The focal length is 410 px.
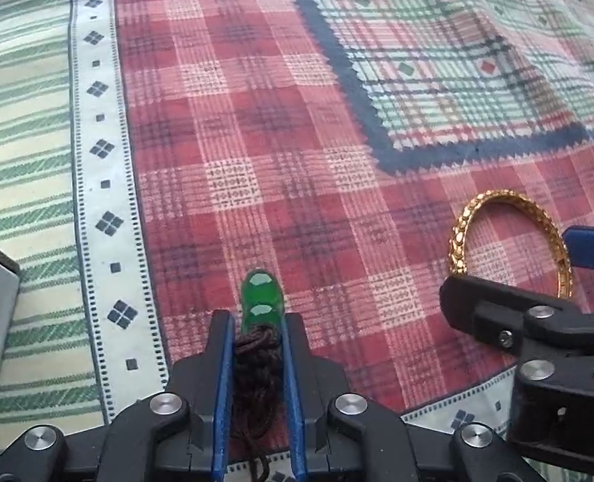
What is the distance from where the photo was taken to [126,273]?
123 mm

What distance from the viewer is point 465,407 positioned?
128 mm

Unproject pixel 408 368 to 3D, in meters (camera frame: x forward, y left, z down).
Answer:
(0.131, -0.038, 0.043)

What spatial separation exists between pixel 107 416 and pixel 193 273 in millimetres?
54

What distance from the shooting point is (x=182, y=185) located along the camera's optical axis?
0.137m

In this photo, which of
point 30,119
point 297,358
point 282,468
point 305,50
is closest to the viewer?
point 297,358

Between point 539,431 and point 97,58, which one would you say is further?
point 97,58

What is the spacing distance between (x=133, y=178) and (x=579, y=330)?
0.461 ft

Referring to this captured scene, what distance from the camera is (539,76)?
18.6 cm

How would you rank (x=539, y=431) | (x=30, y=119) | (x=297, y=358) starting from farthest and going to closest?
(x=30, y=119) → (x=297, y=358) → (x=539, y=431)

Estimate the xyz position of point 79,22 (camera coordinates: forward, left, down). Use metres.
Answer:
(0.154, 0.101, -0.103)

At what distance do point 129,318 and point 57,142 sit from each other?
7.5 centimetres

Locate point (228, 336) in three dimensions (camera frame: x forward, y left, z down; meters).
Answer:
(0.100, 0.017, 0.024)

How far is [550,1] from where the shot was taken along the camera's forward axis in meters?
0.241

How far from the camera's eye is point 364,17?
7.46 inches

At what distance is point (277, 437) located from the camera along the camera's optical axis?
0.380 feet

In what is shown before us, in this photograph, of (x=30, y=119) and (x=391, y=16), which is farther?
(x=391, y=16)

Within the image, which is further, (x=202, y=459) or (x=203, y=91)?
(x=203, y=91)

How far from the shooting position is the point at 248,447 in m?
0.113

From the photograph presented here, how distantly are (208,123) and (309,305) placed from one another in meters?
0.077

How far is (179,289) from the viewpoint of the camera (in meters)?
0.125

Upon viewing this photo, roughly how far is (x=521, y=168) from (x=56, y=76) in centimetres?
21.4

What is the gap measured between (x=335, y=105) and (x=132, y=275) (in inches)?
4.11
